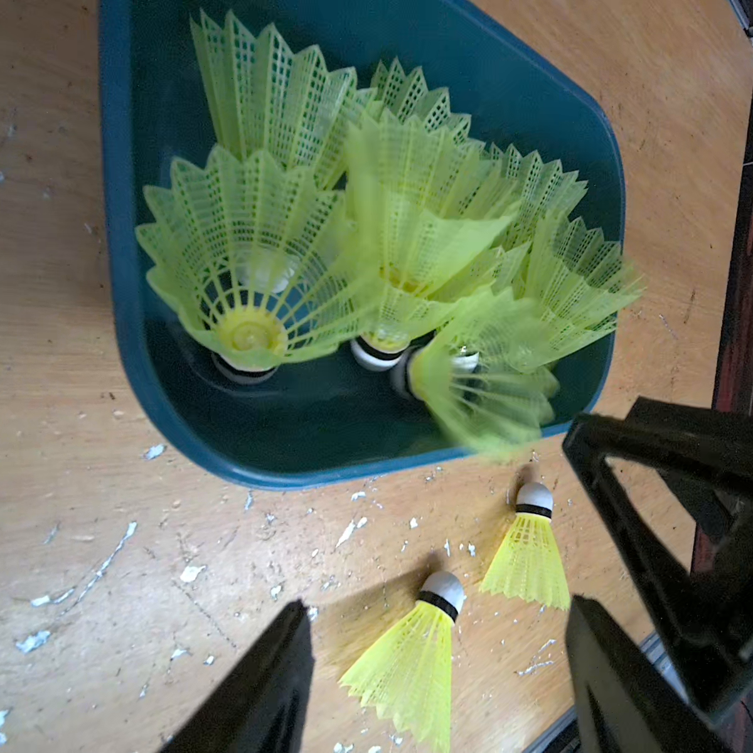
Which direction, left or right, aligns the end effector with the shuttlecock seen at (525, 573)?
right
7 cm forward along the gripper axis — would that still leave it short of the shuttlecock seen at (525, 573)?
yep
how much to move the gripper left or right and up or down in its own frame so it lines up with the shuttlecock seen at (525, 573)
right 6.5 cm and down 14.7 cm
